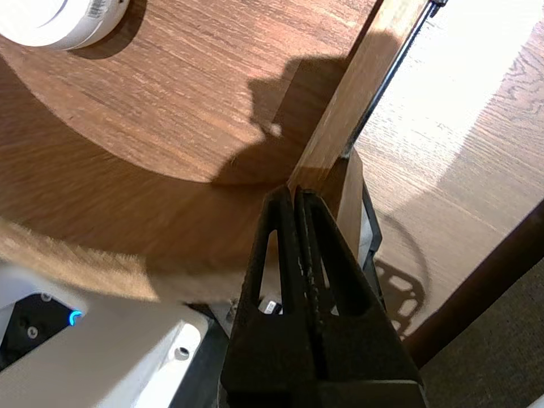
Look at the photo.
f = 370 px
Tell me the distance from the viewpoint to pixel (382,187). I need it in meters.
Looks like 0.670 m.
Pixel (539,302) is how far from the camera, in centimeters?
Close to 50.4 cm.
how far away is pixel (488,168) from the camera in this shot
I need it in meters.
Roughly 0.621 m.
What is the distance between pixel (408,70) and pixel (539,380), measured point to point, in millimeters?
I'd say 460 mm.
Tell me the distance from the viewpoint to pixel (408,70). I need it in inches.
23.8 in from the camera.
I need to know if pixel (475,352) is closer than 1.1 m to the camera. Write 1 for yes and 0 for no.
1
